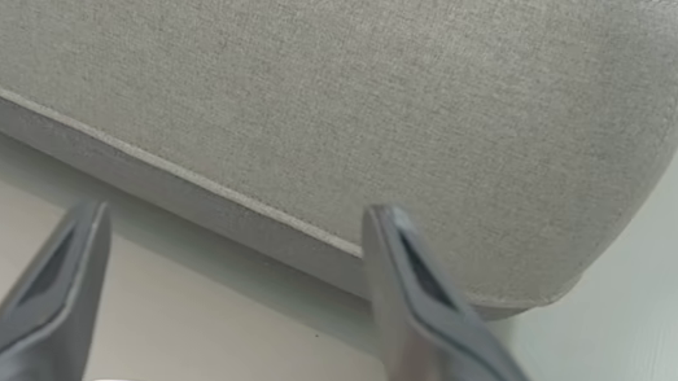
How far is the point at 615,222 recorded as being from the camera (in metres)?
0.423

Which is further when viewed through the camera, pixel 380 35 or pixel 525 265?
pixel 525 265

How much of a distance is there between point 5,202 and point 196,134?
21.9 cm

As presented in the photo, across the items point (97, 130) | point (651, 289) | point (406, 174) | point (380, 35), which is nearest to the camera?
point (380, 35)

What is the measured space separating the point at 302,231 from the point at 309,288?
13.0 centimetres

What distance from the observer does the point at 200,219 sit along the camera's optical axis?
19.40 inches

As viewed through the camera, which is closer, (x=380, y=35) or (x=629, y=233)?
(x=380, y=35)

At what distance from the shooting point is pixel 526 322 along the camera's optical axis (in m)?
0.623

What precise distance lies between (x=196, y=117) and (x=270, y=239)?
115 mm

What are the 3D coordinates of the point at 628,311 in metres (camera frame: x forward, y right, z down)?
(0.680, 0.278, 0.119)

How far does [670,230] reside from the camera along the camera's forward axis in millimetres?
806

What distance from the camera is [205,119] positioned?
41.0cm

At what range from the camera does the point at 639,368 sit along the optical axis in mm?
627

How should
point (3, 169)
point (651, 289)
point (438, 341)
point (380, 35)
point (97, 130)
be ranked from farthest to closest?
point (651, 289) → point (3, 169) → point (97, 130) → point (380, 35) → point (438, 341)

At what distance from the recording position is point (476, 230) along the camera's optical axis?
16.39 inches

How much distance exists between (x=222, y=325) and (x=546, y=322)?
0.309m

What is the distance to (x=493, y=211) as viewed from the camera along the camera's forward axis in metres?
0.406

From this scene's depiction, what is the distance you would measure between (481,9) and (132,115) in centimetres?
23.0

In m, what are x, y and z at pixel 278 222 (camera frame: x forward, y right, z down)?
(0.449, -0.043, 0.022)

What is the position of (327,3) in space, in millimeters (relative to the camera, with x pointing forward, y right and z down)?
(353, -7, -103)

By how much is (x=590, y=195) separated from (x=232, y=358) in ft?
0.895

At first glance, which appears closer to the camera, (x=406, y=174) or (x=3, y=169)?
(x=406, y=174)

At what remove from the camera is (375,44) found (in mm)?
359
